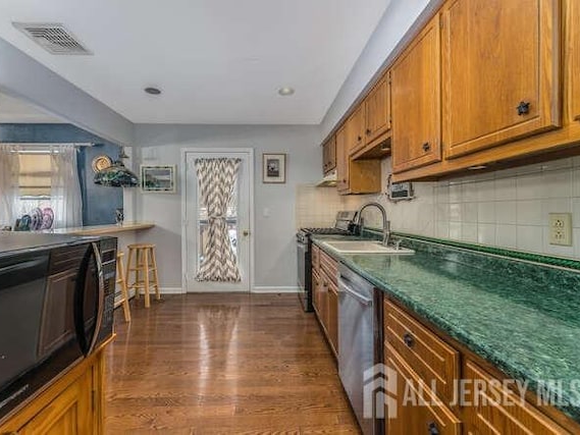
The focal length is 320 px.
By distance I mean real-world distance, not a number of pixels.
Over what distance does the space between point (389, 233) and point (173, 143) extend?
3.24 m

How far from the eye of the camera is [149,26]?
2.06 m

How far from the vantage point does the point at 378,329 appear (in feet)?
4.75

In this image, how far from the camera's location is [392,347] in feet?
4.33

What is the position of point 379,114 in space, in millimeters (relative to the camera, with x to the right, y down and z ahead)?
(626, -723, 2248)

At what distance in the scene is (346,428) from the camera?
177 cm

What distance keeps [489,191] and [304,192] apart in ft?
9.79

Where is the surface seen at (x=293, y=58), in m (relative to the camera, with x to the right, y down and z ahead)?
(0.02, -1.27, 2.53)

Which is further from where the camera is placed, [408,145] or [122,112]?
[122,112]

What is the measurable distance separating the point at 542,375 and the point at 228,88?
3136 millimetres

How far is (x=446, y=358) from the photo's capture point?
0.93 metres

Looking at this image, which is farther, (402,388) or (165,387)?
(165,387)

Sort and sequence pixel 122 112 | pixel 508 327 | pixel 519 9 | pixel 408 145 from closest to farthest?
1. pixel 508 327
2. pixel 519 9
3. pixel 408 145
4. pixel 122 112

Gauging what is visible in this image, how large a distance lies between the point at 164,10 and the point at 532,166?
7.03 feet

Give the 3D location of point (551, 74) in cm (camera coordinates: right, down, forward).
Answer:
(73, -40, 91)

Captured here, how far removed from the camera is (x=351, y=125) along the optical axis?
3032mm

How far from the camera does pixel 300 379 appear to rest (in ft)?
7.36

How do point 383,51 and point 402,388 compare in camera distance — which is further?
point 383,51

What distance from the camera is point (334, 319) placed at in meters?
2.41

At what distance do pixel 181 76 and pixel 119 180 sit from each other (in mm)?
1538

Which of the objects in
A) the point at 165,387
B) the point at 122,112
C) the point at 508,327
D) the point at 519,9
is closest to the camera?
the point at 508,327

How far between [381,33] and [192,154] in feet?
10.2

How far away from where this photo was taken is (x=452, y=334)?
0.86 meters
